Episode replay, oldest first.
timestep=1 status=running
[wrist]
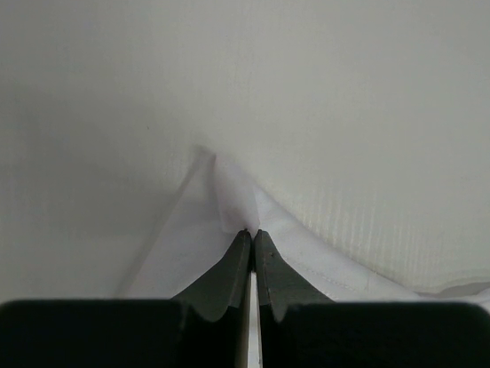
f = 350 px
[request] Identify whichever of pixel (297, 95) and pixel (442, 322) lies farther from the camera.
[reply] pixel (297, 95)
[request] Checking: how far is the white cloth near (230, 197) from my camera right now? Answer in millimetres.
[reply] 155
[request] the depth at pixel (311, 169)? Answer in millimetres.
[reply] 177
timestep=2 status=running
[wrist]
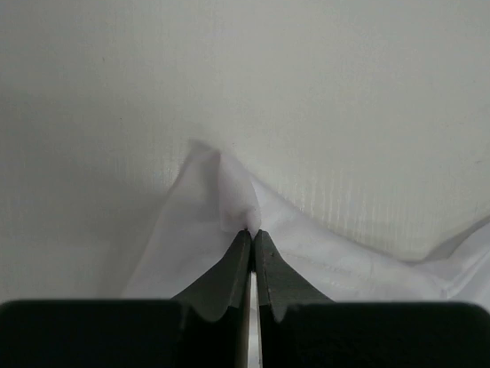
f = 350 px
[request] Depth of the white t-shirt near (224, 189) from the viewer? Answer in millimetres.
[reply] 155
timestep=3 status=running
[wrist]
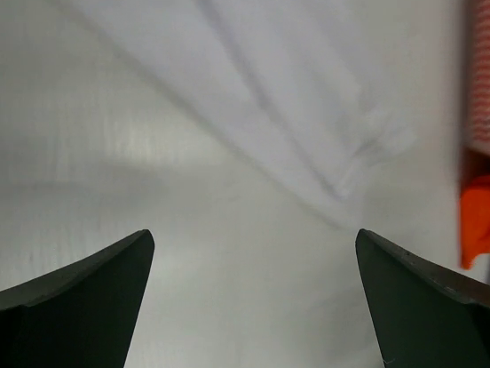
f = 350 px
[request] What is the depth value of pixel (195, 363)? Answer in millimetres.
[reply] 250
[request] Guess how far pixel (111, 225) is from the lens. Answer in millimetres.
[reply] 206
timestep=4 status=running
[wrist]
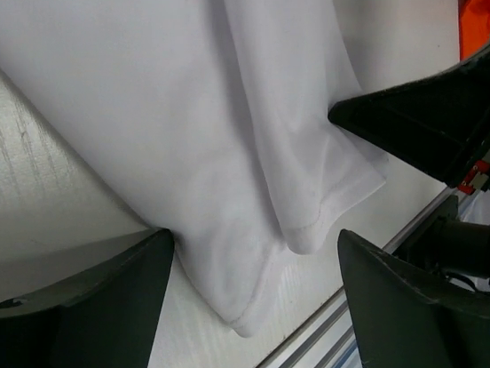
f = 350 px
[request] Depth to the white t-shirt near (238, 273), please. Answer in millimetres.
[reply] 178
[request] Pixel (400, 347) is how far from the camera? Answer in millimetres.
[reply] 85
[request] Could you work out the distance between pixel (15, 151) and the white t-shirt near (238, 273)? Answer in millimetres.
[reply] 111
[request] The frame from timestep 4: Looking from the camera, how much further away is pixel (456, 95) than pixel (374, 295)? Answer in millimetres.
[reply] 75
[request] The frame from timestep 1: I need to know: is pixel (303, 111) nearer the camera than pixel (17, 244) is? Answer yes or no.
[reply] No
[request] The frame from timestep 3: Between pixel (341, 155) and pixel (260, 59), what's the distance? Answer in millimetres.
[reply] 110
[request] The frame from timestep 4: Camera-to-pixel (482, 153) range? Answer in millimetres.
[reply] 181
